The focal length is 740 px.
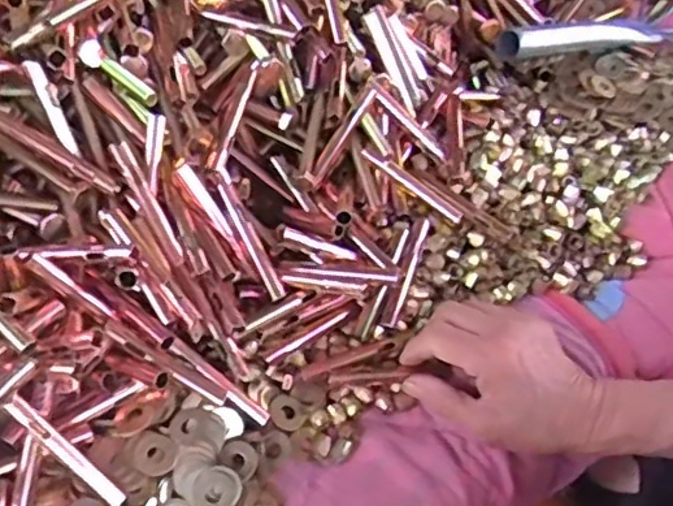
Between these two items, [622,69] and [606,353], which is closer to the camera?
[606,353]

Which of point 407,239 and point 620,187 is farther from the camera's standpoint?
point 620,187

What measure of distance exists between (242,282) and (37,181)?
148 mm

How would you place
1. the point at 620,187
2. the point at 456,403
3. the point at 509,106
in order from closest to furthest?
1. the point at 456,403
2. the point at 620,187
3. the point at 509,106

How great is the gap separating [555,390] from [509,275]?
0.114m

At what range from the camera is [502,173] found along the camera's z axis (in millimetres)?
565

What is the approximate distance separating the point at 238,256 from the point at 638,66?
0.426m

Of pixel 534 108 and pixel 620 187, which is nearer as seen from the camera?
pixel 620 187

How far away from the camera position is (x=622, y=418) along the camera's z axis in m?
0.449

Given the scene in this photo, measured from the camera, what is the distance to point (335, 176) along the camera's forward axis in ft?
1.828

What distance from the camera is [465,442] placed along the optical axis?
473 millimetres

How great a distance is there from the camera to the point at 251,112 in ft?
1.818

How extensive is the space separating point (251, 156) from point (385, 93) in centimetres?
10.9

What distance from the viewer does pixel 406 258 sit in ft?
1.756

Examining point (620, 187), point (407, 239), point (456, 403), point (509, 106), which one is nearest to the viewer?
point (456, 403)

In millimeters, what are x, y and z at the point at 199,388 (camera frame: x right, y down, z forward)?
(-83, 82, 446)

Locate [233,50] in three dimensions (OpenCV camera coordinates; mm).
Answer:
(-74, -145, 544)

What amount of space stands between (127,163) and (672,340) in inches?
16.07

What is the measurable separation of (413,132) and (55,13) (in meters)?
0.257

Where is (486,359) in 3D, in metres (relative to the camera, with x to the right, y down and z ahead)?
(0.092, 0.065, 0.450)

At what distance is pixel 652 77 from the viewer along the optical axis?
68.0cm

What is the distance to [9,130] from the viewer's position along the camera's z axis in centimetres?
45.9

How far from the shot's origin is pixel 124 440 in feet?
1.415
